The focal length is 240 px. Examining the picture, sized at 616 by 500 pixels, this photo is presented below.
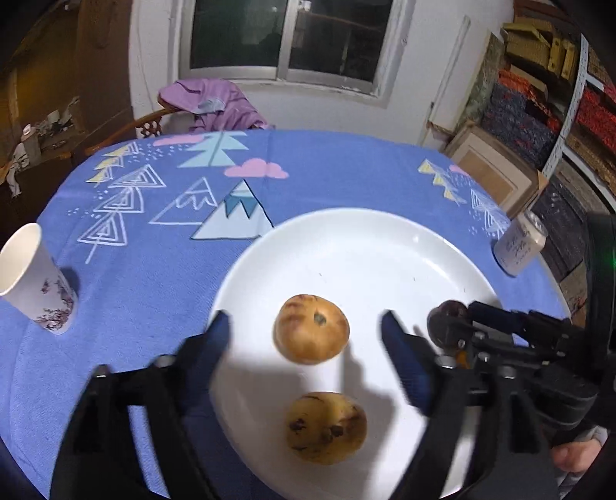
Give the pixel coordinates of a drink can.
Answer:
[520,246]

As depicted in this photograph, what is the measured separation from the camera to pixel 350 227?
0.221m

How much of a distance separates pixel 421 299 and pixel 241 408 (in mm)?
177

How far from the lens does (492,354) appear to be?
0.296 feet

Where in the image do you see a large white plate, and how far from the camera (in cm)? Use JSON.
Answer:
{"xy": [358, 246], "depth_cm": 22.2}

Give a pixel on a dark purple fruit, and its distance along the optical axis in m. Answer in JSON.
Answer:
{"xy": [446, 323], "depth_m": 0.153}

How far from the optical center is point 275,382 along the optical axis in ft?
0.453

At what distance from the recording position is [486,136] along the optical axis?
91.8 cm

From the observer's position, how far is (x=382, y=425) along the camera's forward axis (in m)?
0.125

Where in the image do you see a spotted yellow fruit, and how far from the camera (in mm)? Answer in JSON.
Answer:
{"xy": [325, 427], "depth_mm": 91}

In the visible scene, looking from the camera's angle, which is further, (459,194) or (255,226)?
(459,194)

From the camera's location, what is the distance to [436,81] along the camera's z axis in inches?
36.40

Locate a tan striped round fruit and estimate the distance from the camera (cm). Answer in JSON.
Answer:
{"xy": [311, 329], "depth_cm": 13.3}

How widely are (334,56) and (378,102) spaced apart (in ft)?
1.173

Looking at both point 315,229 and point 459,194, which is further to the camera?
point 459,194

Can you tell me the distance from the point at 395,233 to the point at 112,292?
28.0 centimetres

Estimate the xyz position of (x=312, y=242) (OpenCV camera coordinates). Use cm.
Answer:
(0.7, -1.0, 20.5)

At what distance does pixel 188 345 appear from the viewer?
0.080 meters

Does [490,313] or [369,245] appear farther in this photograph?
[369,245]

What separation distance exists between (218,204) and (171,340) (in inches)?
6.35

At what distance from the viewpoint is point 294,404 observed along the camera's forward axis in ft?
0.345

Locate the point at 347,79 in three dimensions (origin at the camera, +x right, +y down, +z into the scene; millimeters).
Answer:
(237, -975, 1043)

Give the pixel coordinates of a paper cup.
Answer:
[32,281]
